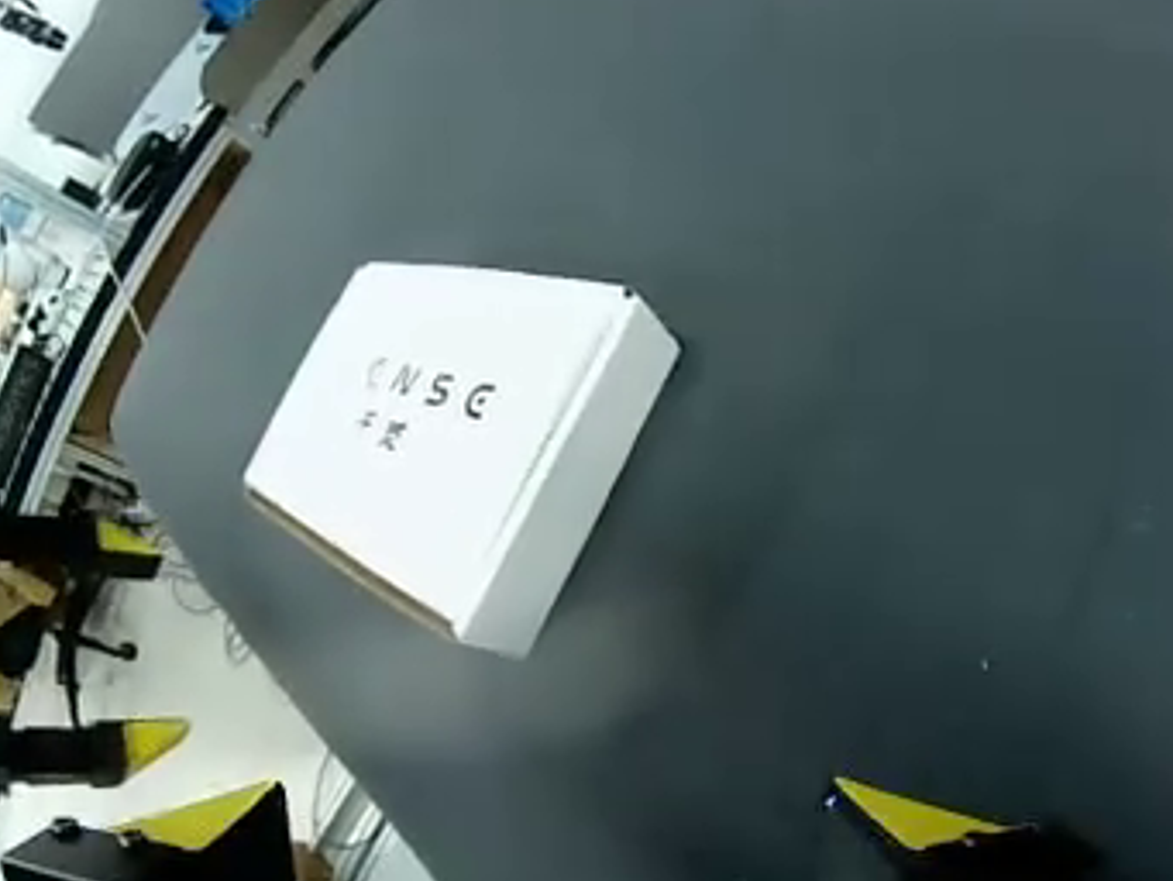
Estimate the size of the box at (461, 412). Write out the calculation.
Actual size ≈ 13.7 cm
Endpoints: (375, 586), (531, 275)
Size in pixels = √((531 - 375)² + (586 - 275)²) = 348 px
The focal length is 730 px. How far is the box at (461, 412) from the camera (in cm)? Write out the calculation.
Depth = focal length · actual size / size in pixels = 730 · 13.7 / 348 = 28.7 cm
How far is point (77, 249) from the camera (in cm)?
129.2
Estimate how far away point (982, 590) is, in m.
0.19
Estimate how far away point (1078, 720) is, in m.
0.16
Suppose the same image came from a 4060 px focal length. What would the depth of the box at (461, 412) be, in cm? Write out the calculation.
Depth = focal length · actual size / size in pixels = 4060 · 13.7 / 348 = 159.8 cm
